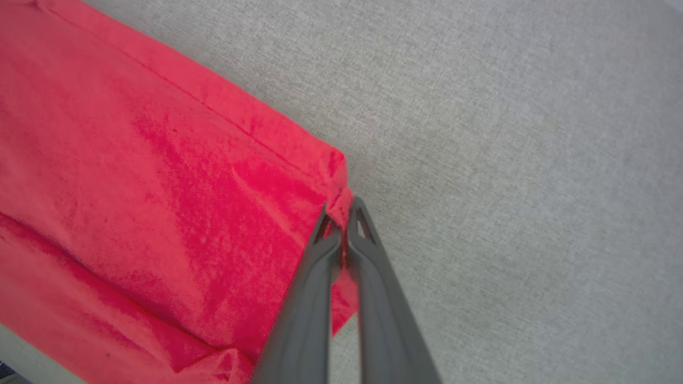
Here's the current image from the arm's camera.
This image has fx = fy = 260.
1. In this picture, how far from the camera is pixel (332,112)?
A: 30.0 cm
B: 15.8 cm
B
2. Is pixel (279,224) more than 30 cm from where the picture was taken?
A: Yes
B: No
B
3. Tell me the distance from the viewpoint to pixel (117,324).
A: 9.3 cm
B: 14.5 cm
B
4. distance from camera to pixel (509,322)?
A: 16.0 cm
B: 10.6 cm
A
5. depth from camera for pixel (545,356)
A: 16.1 cm
B: 8.1 cm
C: 2.0 cm
D: 4.0 cm
A
6. What's the depth of pixel (64,367) in this frame?
A: 5.6 cm
B: 15.5 cm
C: 25.8 cm
D: 9.3 cm
B
7. Please tell me the depth of pixel (143,37) as seen from the camera.
A: 8.3 cm
B: 4.5 cm
C: 28.4 cm
D: 15.4 cm
D
8. Estimate the distance that separates pixel (64,367) and pixel (332,112).
A: 23.6 cm
B: 42.5 cm
A
